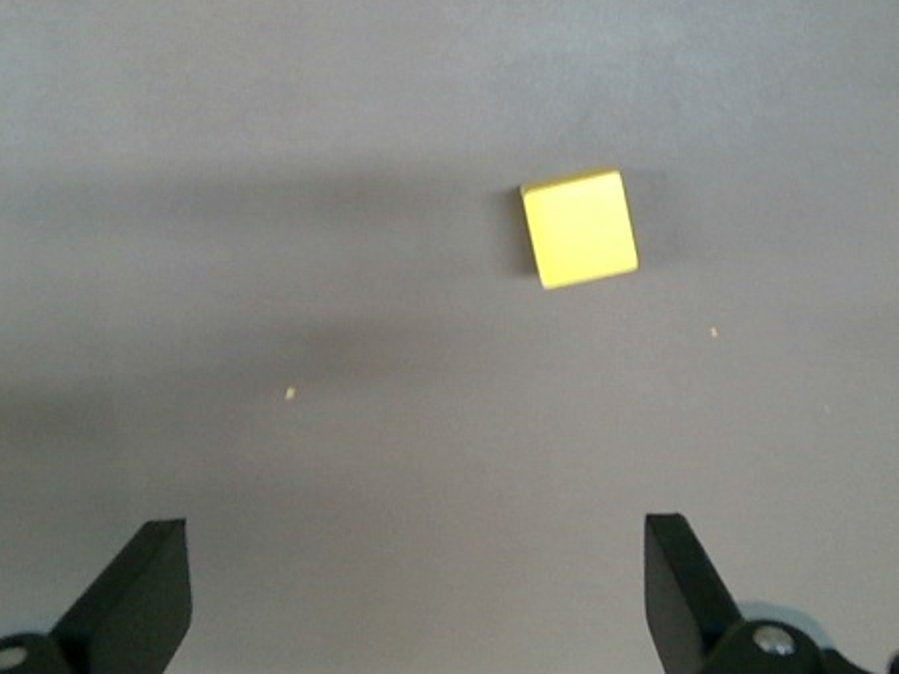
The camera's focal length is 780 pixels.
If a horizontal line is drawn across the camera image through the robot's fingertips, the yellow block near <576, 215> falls above it.
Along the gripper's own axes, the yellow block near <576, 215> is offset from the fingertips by 2.6 in to the right, 2.0 in up and 8.7 in forward.
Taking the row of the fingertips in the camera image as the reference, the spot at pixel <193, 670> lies below it.
